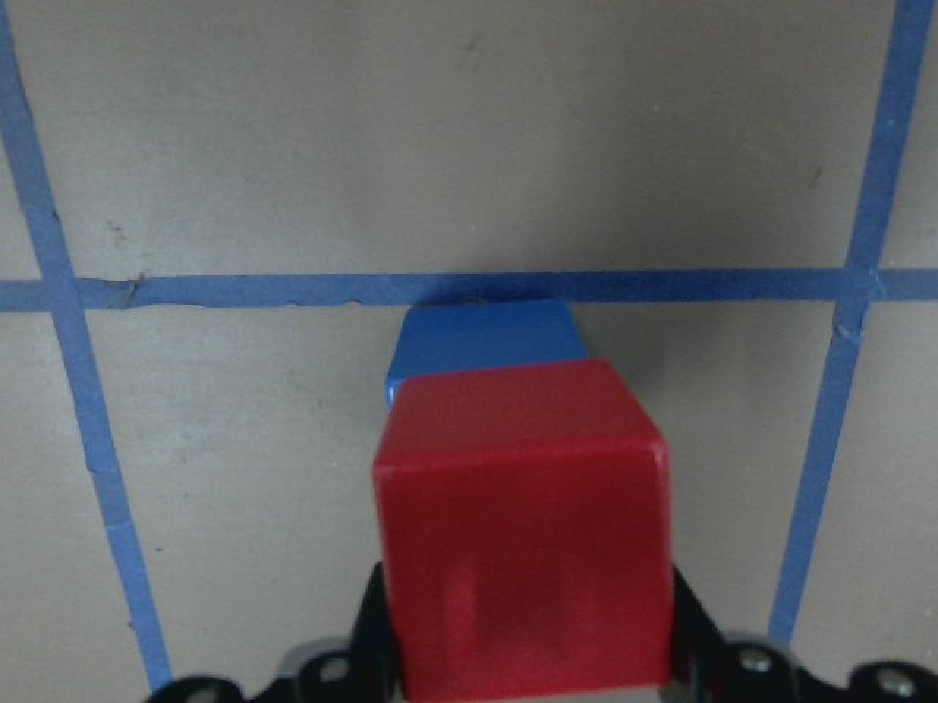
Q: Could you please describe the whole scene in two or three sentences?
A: A red block is held between dark gripper fingers at the bottom of the view, partly hiding a blue block behind it. The surface below is greyish and marked with strips of blue tape that cross to form a grid.
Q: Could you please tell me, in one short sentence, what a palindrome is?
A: A palindrome is a word or phrase that reads the same forwards and backwards.
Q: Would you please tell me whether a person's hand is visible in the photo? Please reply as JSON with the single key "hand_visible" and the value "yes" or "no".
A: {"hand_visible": "no"}
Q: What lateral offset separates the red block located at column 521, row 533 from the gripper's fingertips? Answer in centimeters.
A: Approximately 0.3 cm left.
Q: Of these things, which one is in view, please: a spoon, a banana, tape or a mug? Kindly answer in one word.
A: Tape
